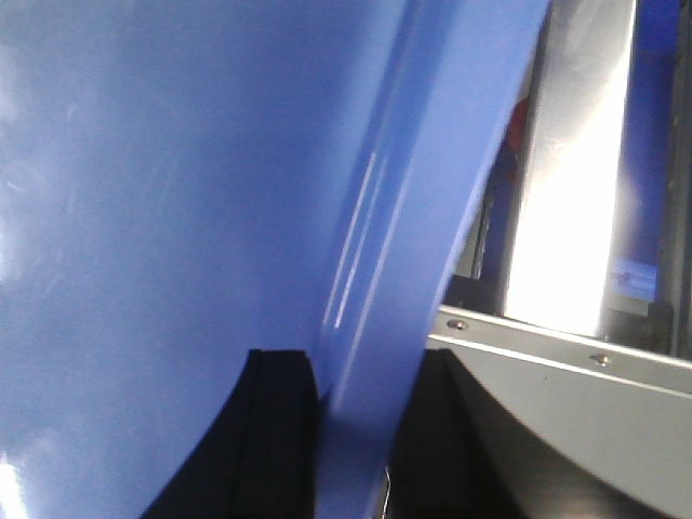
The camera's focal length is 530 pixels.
i need the depth for the surface at (65, 325)
160mm.
Of the two, the surface at (444, 311) and the surface at (137, 416), which one is farther back?
The surface at (444, 311).
What is the range offset of the surface at (151, 24) behind the surface at (338, 342)?
48mm.
Estimate, in the real 3D scene, the distance from the surface at (167, 489) to the surface at (338, 342).
40mm.
